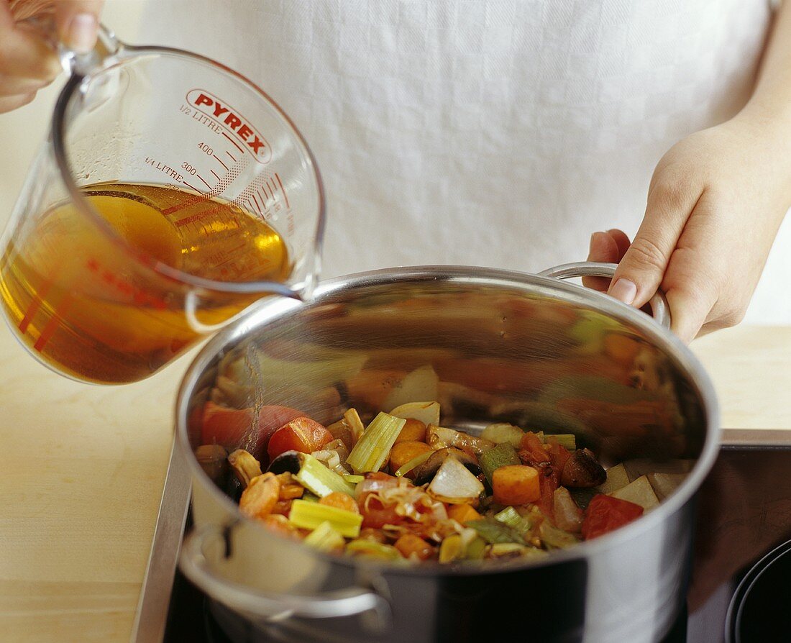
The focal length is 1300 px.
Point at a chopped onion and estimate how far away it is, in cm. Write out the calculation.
Position in the image: (455, 483)
Endpoints: (434, 477), (482, 490)
Apparent size = sqrt((482 - 434)^2 + (490 - 477)^2) = 50 px
True size: about 2.1 cm
Distance from the camera = focal length * true size / apparent size = 1300 * 2.1 / 50 = 54.6 cm
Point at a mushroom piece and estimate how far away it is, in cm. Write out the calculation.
Position in the image: (437, 462)
Endpoints: (413, 472), (472, 457)
Apparent size = sqrt((472 - 413)^2 + (472 - 457)^2) = 61 px
True size: about 2.6 cm
Distance from the camera = focal length * true size / apparent size = 1300 * 2.6 / 61 = 55.4 cm
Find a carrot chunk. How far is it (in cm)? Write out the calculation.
Position in the image: (515, 485)
Endpoints: (492, 484), (540, 485)
Apparent size = sqrt((540 - 492)^2 + (485 - 484)^2) = 48 px
True size: about 2.0 cm
Distance from the camera = focal length * true size / apparent size = 1300 * 2.0 / 48 = 54.2 cm
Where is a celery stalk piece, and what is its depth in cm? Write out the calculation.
Position in the image: (324, 515)
Endpoints: (290, 511), (362, 523)
Apparent size = sqrt((362 - 290)^2 + (523 - 511)^2) = 73 px
True size: about 2.8 cm
Distance from the camera = focal length * true size / apparent size = 1300 * 2.8 / 73 = 49.9 cm
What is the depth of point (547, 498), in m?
0.56
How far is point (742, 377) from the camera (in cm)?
64.4
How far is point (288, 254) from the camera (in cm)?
51.5
